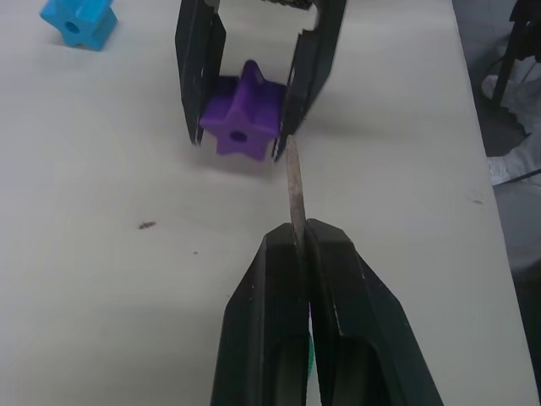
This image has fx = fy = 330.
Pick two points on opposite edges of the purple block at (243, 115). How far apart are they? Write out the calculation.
Real size ≈ 3.7 cm
Edges: (227, 153), (262, 75)
Size in the image = √((262 - 227)² + (153 - 75)²) = 85 px
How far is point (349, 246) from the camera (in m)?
0.07
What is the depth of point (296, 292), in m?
0.07
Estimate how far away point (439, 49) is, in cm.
20.8
